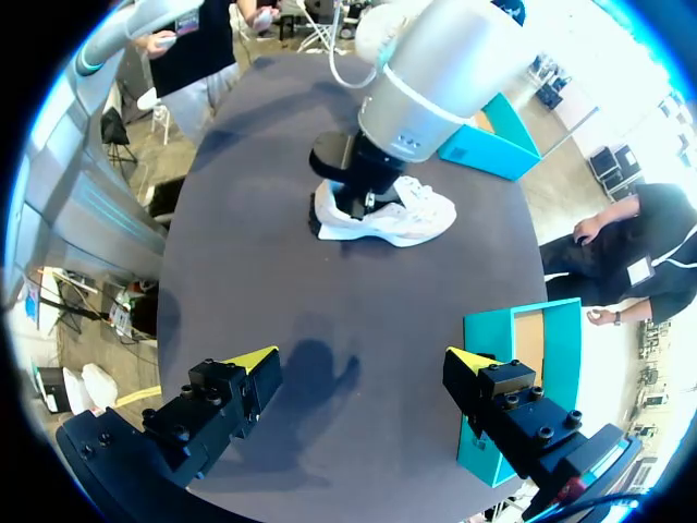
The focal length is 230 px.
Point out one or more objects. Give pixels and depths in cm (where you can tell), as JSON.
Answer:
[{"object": "shoebox", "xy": [561, 351]}, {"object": "shoe", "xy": [404, 216], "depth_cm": 37.6}]

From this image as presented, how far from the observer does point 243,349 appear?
351 millimetres

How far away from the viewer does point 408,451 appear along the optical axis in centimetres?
35.4

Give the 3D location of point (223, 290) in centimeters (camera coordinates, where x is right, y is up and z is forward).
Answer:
(-26.0, -4.2, 36.8)

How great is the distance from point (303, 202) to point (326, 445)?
48.1 centimetres

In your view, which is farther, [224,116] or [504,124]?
[504,124]

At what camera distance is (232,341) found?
0.350 meters

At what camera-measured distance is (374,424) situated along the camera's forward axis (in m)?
0.360

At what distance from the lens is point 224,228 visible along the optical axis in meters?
0.395

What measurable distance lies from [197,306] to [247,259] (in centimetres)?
13.9

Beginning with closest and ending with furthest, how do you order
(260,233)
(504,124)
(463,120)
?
(463,120), (260,233), (504,124)

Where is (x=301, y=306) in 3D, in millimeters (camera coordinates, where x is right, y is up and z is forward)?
(-111, -69, 391)

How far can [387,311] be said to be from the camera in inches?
16.52

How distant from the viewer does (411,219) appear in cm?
38.9

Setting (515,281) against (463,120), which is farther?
(515,281)

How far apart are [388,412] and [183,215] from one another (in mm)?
590

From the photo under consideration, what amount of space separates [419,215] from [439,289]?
0.159 metres

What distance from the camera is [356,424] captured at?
35.5cm
